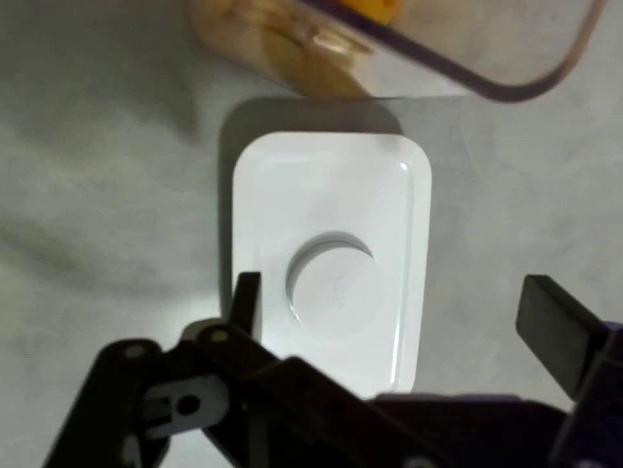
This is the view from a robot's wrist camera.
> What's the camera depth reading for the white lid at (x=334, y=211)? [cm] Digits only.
26.2
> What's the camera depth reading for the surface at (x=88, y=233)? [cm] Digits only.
24.5
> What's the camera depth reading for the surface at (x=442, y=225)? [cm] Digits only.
29.9
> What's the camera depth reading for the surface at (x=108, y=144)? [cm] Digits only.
23.8
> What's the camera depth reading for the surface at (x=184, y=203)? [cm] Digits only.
25.4
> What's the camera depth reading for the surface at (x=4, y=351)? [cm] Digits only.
24.7
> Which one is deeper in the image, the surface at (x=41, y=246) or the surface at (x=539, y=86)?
surface at (x=539, y=86)
